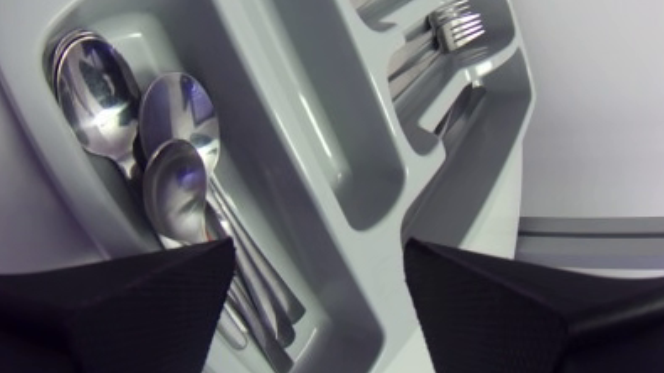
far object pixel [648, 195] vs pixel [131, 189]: pixel [648, 195]
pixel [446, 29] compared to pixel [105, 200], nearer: pixel [105, 200]
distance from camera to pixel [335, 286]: 6.6 inches
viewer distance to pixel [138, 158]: 4.5 inches
